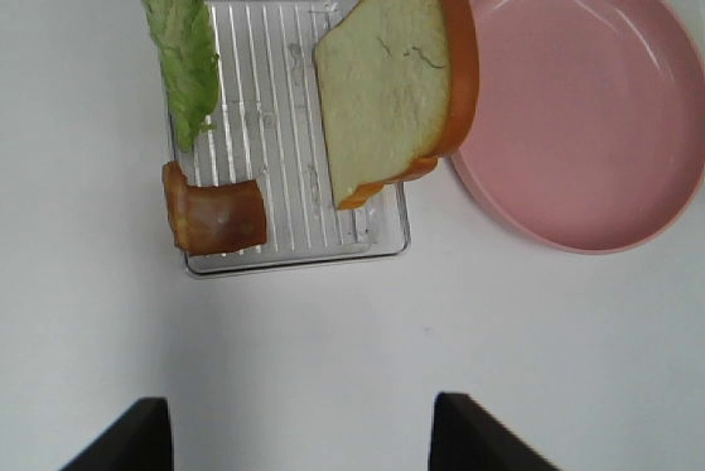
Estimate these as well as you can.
Query: How should the gripper move laterally to line up with the pink plate at x=583, y=152: to the right or to the left?
Result: Right.
Query: Answer right or left: which side of the gripper is the lettuce at x=182, y=32 on in the image?
Result: Left.
Query: Would the gripper's fingertips need to travel 14 in or less in a straight line to reach the bread at x=397, y=63? (Y/N)
Result: Y.
Query: do the fingertips undershoot the lettuce at x=182, y=32 when the gripper goes 22 in forward? (Y/N)
Result: N.
